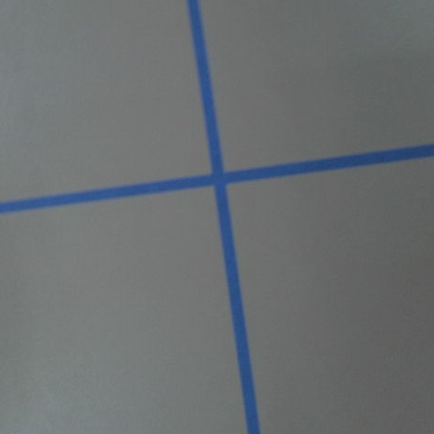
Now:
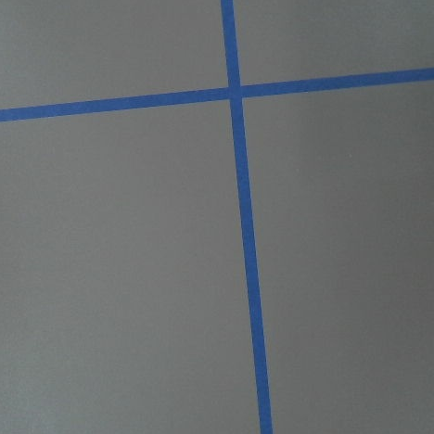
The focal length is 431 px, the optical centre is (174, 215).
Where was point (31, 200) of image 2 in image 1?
[61, 252]
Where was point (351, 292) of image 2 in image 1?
[385, 339]
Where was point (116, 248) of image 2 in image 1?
[144, 298]
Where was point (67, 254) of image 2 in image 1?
[96, 304]
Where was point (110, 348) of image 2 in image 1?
[141, 397]
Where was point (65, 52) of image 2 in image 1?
[91, 106]
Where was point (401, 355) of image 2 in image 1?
out of view
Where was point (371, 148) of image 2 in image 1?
[400, 192]
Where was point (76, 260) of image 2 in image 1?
[105, 310]
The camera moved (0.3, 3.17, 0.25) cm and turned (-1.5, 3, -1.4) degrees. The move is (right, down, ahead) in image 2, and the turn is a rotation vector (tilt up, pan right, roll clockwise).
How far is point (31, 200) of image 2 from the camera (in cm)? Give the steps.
Same point in image 1: (61, 252)
Lens distortion: small
Corrected for the turn = (61, 252) rotated by (1.5, -3, 1.4) degrees = (36, 238)
Shift in y = 238 − 200 = 38 px
Pixels from centre = 238 − 215 = 23 px
Depth = (focal length × move down − pixels from centre × move ahead) / shift = (431 × 3.17 − 23 × 0.25) / 38 = (1366.27 − 5.75) / 38 = 1360.52 / 38 = 35.8 cm
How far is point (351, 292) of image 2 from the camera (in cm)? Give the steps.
Same point in image 1: (385, 339)
Lens distortion: small
Corrected for the turn = (385, 339) rotated by (1.5, -3, 1.4) degrees = (353, 329)
Shift in y = 329 − 292 = 37 px
Pixels from centre = 329 − 215 = 114 px
Depth = (focal length × move down − pixels from centre × move ahead) / shift = (431 × 3.17 − 114 × 0.25) / 37 = (1366.27 − 28.5) / 37 = 1337.77 / 37 = 36.2 cm
